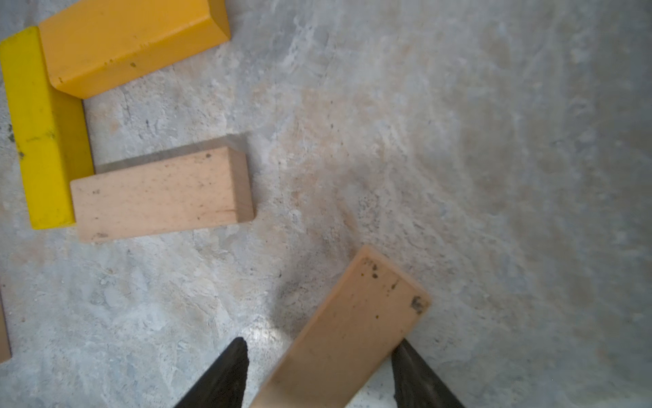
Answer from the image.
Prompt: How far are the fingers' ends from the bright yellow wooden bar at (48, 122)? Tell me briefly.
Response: Estimated at 16.4 cm.

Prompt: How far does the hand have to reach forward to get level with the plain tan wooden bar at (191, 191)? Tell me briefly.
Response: About 2.9 cm, forward only.

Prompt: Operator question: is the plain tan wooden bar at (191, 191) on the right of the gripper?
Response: no

